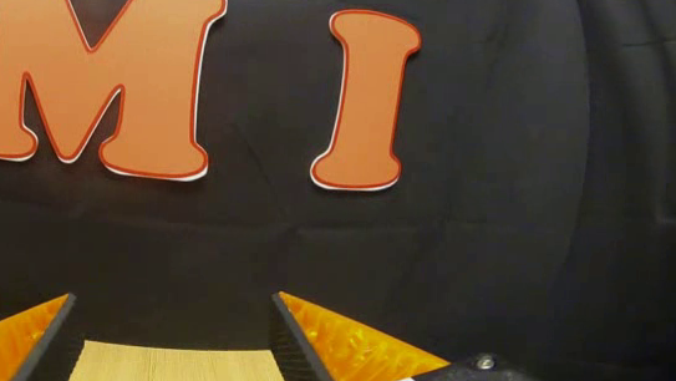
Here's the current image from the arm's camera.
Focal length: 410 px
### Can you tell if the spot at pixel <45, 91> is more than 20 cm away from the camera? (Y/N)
Y.

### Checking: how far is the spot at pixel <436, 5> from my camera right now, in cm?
60.1 cm.

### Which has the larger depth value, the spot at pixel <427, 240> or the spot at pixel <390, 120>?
The spot at pixel <427, 240>.

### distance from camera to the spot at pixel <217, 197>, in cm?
53.8 cm.

